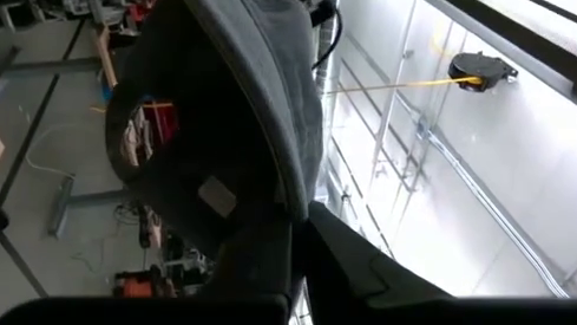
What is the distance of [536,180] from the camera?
8.110ft

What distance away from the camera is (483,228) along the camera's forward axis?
3.014 m

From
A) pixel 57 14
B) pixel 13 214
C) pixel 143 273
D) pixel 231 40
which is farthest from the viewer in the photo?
pixel 143 273

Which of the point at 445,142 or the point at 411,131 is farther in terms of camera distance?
the point at 411,131

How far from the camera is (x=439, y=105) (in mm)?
3327

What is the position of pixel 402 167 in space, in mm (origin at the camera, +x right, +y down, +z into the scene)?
(1180, 47, 4062)

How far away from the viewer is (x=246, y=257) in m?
0.072

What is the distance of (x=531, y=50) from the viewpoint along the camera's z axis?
4.058 feet

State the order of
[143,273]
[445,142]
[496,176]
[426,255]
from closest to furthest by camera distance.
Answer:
[496,176] < [445,142] < [426,255] < [143,273]

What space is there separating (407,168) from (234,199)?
400.4 cm

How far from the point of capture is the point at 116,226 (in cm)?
442.5

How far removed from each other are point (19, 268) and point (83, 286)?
1.081 metres

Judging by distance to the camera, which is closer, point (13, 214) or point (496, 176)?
point (13, 214)

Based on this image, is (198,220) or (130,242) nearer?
(198,220)

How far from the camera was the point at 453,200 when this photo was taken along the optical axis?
3.328 m

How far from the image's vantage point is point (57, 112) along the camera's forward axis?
122.45 inches

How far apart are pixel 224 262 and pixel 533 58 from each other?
143.9 centimetres

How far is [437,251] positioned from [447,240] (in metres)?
0.220

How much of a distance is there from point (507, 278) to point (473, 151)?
928mm

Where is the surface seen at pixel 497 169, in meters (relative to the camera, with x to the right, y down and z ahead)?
(1.459, 0.048, 2.782)

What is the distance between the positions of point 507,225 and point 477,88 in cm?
96.4

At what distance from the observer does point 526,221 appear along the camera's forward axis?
2.581m

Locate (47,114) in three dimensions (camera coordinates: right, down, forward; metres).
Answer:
(-1.973, -0.395, 2.925)
